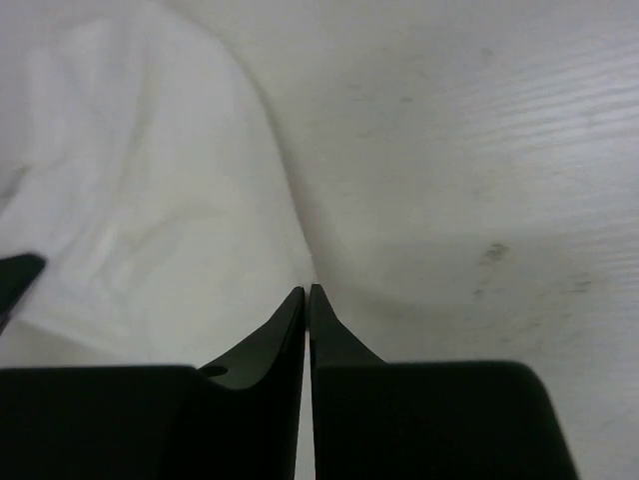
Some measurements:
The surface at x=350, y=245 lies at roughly 7.6 inches from the camera.
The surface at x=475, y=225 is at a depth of 6.5 inches.
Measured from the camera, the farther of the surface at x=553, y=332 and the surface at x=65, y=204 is the surface at x=65, y=204.
